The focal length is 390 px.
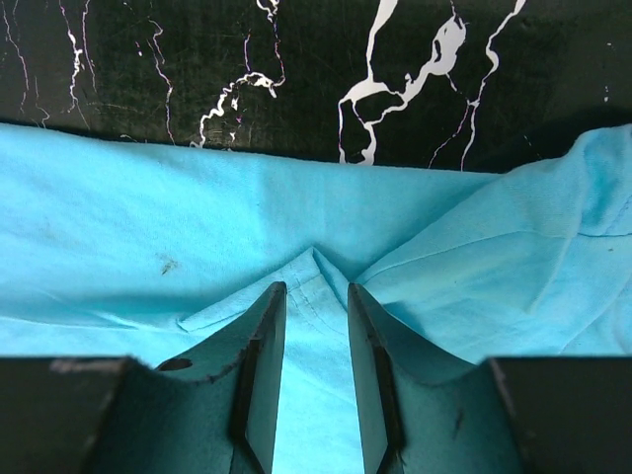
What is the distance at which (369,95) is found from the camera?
0.158 m

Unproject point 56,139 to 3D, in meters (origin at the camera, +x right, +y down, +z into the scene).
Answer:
(-0.123, -0.048, 0.179)

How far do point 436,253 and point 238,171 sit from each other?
0.308 feet

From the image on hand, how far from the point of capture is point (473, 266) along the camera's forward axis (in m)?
0.158

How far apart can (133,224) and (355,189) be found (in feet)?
0.359

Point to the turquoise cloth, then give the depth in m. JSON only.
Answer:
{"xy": [118, 217], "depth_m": 0.189}

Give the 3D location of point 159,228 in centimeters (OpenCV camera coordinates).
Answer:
(-7.8, -0.6, 18.8)

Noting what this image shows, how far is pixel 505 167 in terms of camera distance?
161 millimetres

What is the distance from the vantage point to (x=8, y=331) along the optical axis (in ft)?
0.729

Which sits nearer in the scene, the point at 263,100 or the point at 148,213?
the point at 263,100

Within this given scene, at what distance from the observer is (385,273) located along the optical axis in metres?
0.173

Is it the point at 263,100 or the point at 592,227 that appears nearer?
the point at 592,227

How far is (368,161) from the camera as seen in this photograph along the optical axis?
0.167m

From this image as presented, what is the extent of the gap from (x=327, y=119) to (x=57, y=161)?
130 mm

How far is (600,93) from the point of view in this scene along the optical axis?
14.7 cm

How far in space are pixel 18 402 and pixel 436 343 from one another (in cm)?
17.7

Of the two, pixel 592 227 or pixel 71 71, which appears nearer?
pixel 592 227

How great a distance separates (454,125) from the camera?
158 mm
